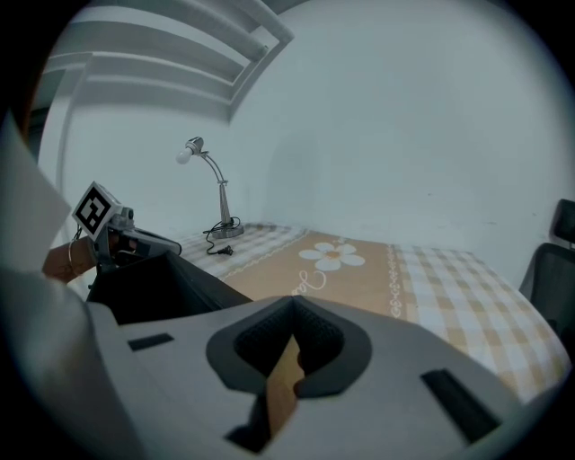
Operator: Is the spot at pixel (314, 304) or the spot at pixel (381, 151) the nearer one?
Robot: spot at pixel (314, 304)
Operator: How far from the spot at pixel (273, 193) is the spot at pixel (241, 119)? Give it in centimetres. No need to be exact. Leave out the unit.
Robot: 55
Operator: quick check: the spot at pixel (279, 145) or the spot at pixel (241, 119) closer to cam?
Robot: spot at pixel (279, 145)
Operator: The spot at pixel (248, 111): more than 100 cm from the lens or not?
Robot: No
